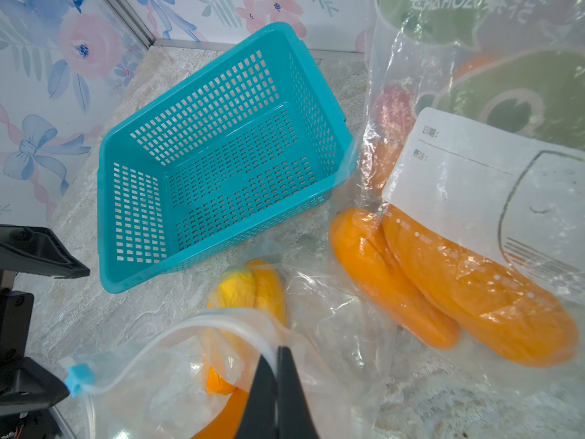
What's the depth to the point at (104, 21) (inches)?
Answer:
Close to 23.0 in.
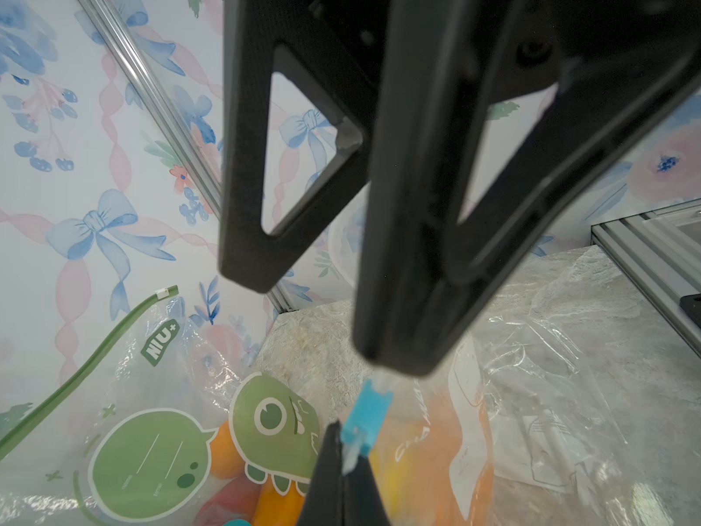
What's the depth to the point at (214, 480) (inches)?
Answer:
Close to 11.8 in.
